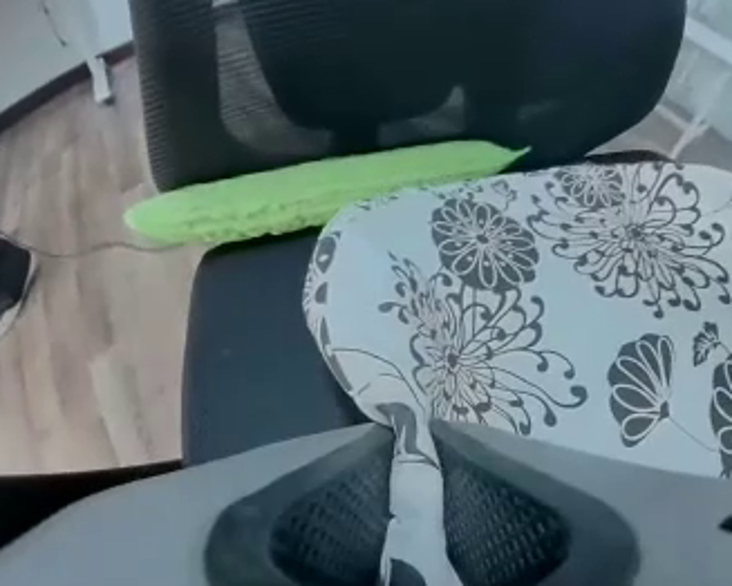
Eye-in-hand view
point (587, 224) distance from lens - 20 centimeters.
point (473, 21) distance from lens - 18 centimeters.
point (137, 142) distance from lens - 96 centimeters.
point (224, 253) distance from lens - 22 centimeters.
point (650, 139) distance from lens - 90 centimeters.
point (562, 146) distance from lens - 28 centimeters.
